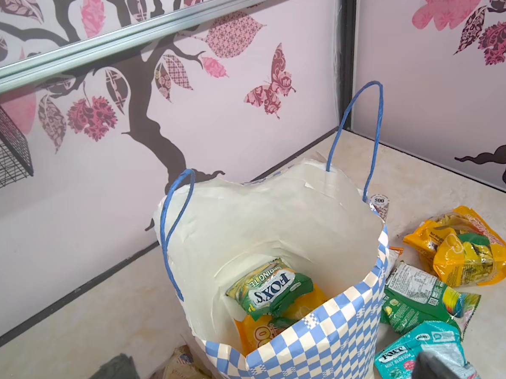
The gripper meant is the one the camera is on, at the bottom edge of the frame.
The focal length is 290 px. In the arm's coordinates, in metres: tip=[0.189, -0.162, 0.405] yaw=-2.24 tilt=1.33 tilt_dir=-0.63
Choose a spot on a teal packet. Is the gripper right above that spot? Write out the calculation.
Teal packet: pixel (434, 337)
Going straight down, the gripper lands: below the picture
Gap right in the picture ≈ 0.195 m
Gap up in the picture ≈ 0.171 m
Picture right, in the arm's axes = (cos(yaw), sin(yaw)) = (cos(-2.24), sin(-2.24)) = (-0.620, -0.784)
Picture up, in the arm's axes = (-sin(yaw), cos(yaw)) = (0.784, -0.620)
Move = gap right * picture right + gap up * picture up = 0.195 * (-0.620, -0.784) + 0.171 * (0.784, -0.620) = (0.013, -0.259) m
New position = tip + move = (0.189, -0.162) + (0.013, -0.259) = (0.202, -0.421) m
Distance to move = sqrt(0.013^2 + (-0.259)^2) = 0.259 m
Lined up (within 0.02 m)? 0.259 >= 0.02, so no
